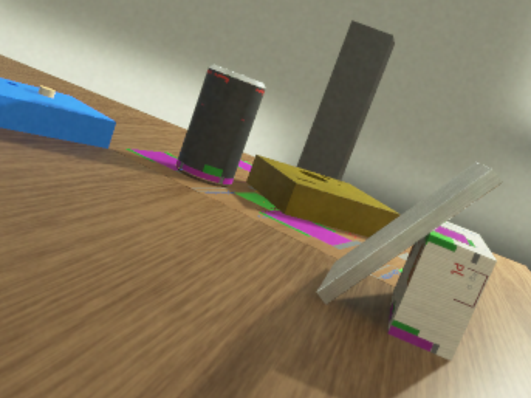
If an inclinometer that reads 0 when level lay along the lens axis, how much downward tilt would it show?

10 degrees

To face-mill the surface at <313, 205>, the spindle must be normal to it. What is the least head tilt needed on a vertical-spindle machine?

90 degrees

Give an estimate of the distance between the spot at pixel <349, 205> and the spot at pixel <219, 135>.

16.5cm

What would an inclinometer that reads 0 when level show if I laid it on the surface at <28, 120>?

90 degrees

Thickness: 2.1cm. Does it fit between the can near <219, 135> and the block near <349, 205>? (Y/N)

Y

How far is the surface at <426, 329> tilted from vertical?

0 degrees

